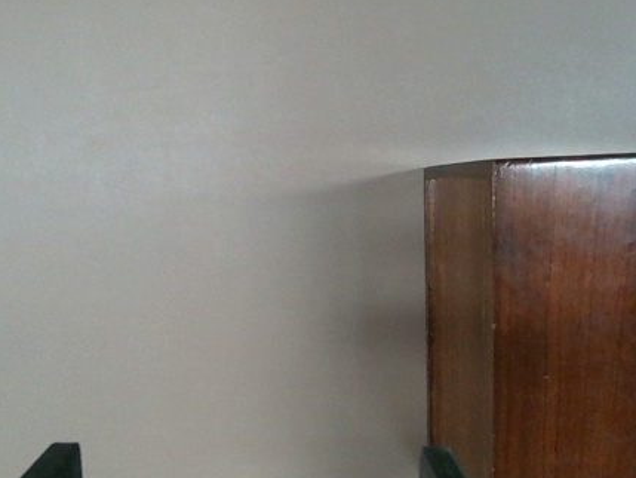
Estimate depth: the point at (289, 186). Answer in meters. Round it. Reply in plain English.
The distance from the camera to the point at (289, 186) is 0.60 meters.
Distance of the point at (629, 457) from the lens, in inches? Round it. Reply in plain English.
The camera sees the point at (629, 457) at a depth of 16 inches.
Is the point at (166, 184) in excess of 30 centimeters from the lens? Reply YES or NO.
YES
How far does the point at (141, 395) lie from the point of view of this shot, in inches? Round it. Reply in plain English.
The distance from the camera to the point at (141, 395) is 24 inches.
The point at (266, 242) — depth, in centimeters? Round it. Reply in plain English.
The distance from the camera to the point at (266, 242) is 60 centimeters.
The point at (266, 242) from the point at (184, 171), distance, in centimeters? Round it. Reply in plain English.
From the point at (266, 242) to the point at (184, 171) it is 11 centimeters.
